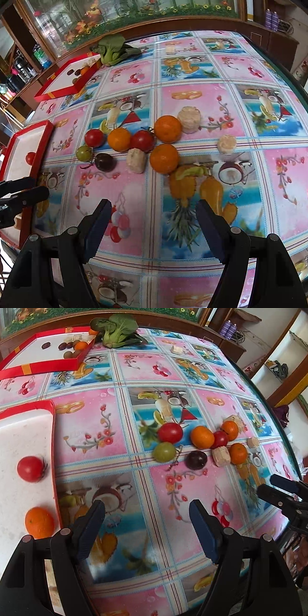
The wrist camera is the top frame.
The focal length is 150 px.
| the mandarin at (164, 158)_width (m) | 0.034 |
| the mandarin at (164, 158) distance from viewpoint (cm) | 15.9 |
